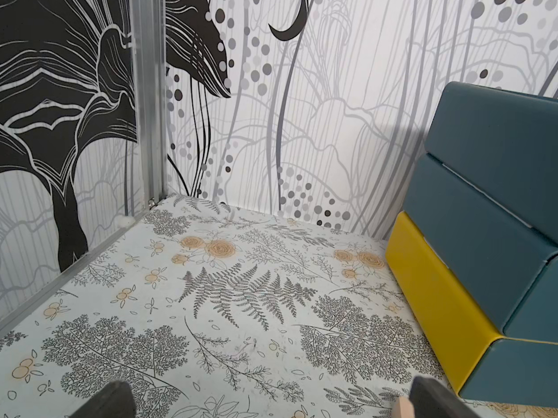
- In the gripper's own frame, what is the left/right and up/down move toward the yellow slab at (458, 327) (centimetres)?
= right: 17.4, down: 11.3
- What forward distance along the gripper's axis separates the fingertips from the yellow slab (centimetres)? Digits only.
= 13.8
